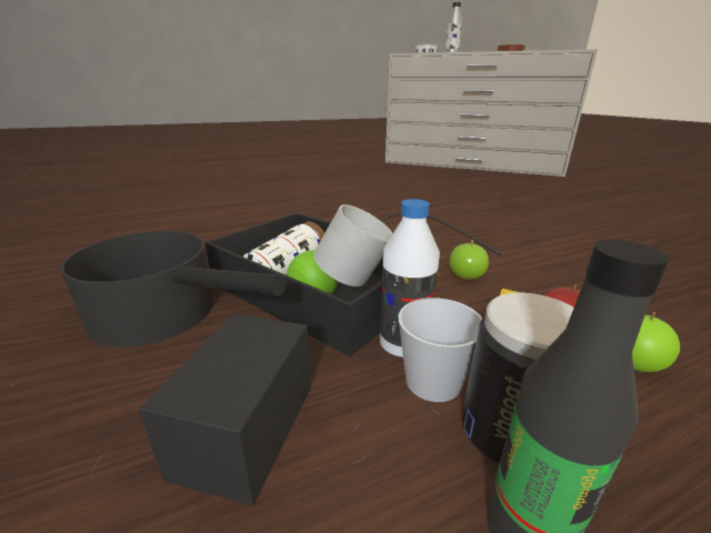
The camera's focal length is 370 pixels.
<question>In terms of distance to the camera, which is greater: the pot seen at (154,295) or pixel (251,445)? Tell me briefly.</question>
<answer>The pot seen at (154,295) is farther.</answer>
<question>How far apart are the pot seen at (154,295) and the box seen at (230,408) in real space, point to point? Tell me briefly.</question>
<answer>24.6 cm</answer>
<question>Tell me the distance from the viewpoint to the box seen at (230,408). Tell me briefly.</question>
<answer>27.4 cm.</answer>
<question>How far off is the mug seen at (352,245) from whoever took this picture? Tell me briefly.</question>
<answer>47.5 cm, roughly.</answer>
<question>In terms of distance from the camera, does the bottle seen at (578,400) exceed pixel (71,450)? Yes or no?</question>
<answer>No.</answer>
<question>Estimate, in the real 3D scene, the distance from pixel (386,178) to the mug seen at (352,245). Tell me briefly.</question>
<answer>Just about 91.7 cm.</answer>
